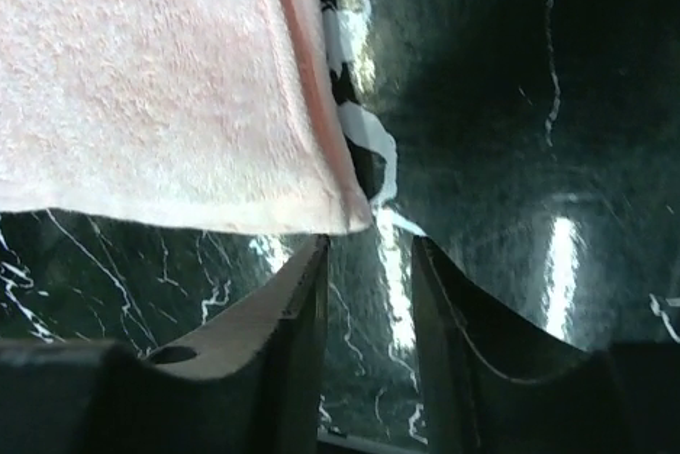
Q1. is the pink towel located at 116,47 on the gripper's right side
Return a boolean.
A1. false

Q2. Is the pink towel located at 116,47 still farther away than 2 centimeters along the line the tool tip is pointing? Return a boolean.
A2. true

